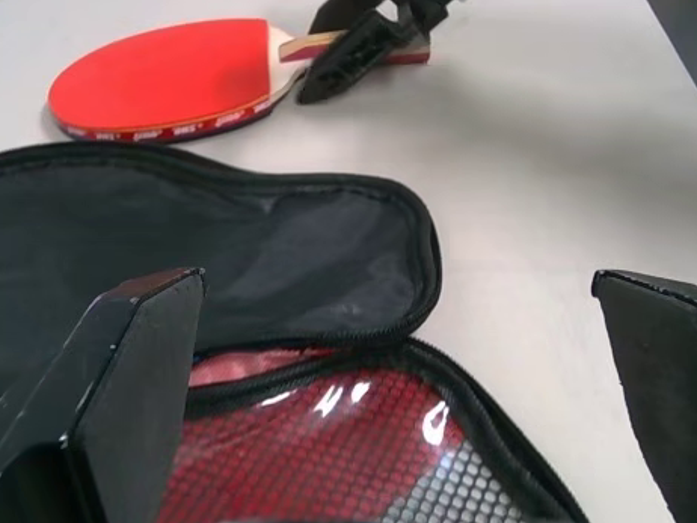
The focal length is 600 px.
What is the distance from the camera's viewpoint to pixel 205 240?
28.2 cm

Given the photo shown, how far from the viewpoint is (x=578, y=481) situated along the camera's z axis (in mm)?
187

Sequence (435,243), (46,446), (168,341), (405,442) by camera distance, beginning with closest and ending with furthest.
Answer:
(46,446) → (168,341) → (405,442) → (435,243)

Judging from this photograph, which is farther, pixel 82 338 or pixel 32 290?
pixel 32 290

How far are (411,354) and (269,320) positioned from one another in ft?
0.182

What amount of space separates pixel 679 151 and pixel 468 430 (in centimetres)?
20.9

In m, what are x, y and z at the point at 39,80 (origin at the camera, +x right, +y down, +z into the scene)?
(-0.229, -0.135, 0.434)

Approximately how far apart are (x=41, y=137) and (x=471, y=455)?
1.065 feet

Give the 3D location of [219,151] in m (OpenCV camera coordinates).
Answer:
(-0.075, -0.064, 0.343)

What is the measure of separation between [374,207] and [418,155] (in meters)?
0.054

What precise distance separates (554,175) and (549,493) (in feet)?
0.562

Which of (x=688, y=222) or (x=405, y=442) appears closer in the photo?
(x=405, y=442)

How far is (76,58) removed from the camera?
457 mm

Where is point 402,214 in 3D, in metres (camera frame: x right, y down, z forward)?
(0.025, -0.022, 0.280)

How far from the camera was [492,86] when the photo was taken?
37.0 centimetres

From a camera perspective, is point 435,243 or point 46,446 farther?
point 435,243

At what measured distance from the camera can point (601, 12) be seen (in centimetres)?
44.1

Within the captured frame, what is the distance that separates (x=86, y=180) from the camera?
0.321 m

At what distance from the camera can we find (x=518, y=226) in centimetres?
27.6

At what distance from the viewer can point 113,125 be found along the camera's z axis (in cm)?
35.8

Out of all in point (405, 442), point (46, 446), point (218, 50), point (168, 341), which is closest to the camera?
point (46, 446)

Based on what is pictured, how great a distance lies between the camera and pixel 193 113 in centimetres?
36.4

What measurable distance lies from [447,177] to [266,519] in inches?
7.48
